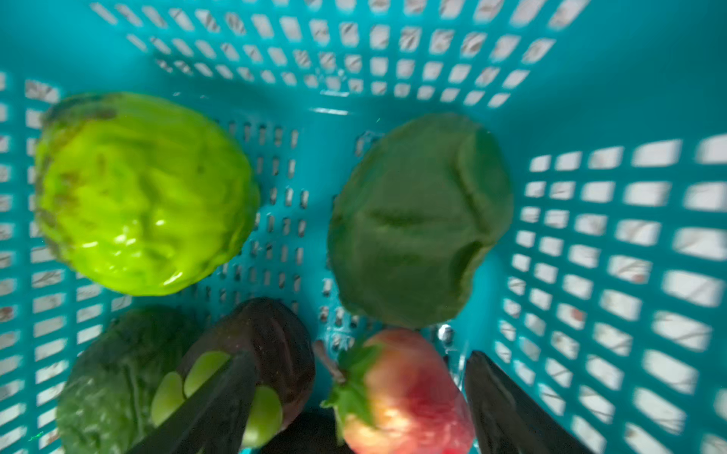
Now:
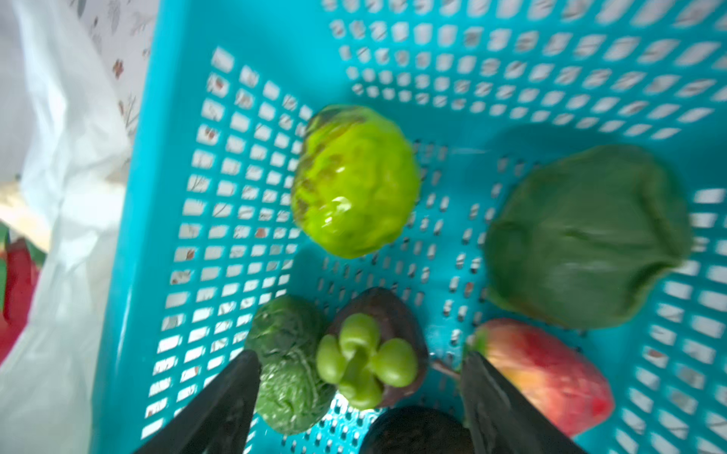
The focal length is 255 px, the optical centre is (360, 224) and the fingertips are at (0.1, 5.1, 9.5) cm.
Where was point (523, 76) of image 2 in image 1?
[334, 40]
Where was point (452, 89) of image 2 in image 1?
[270, 61]
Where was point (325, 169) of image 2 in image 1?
[60, 193]
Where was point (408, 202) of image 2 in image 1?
[222, 218]
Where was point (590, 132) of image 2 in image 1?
[433, 103]
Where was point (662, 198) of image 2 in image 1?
[471, 169]
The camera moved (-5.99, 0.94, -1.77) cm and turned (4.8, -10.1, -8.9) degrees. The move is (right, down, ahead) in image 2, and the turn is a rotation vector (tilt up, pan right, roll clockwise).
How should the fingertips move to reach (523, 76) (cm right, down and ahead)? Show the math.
Same point in image 1: (334, 40)
Lens distortion: small
Corrected for the turn = (334, 40) rotated by (-4.8, 10.1, 8.9) degrees = (405, 71)
Shift in x = 405 - 523 = -118 px
Pixels from centre = 405 - 360 = 45 px
Depth = (focal length * move right - pixels from centre * move ahead) / shift = (255 * (-5.99) - 45 * (-1.77)) / (-118) = (-1527.45 - (-79.65)) / (-118) = -1447.8 / (-118) = 12.3 cm
Right of the camera ≈ 7.9 cm
Down from the camera ≈ -6.7 cm
From the fingertips = (right, down, depth) - fingertips = (7.9, -6.7, 12.3) - (0.1, 5.1, 9.5) = (7.8, -11.8, 2.8) cm
Between the fingers? no
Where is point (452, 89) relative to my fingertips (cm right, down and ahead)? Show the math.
Same point in image 1: (270, 61)
Lens distortion: small
Corrected for the turn = (270, 61) rotated by (-4.8, 10.1, 8.9) degrees = (343, 87)
Shift in x = 343 - 452 = -109 px
Pixels from centre = 343 - 360 = -17 px
Depth = (focal length * move right - pixels from centre * move ahead) / shift = (255 * (-5.99) - (-17) * (-1.77)) / (-109) = (-1527.45 - 30.09) / (-109) = -1557.54 / (-109) = 14.3 cm
Right of the camera ≈ 5.2 cm
Down from the camera ≈ -7.1 cm
From the fingertips = (right, down, depth) - fingertips = (5.2, -7.1, 14.3) - (0.1, 5.1, 9.5) = (5.1, -12.2, 4.8) cm
Between the fingers? no
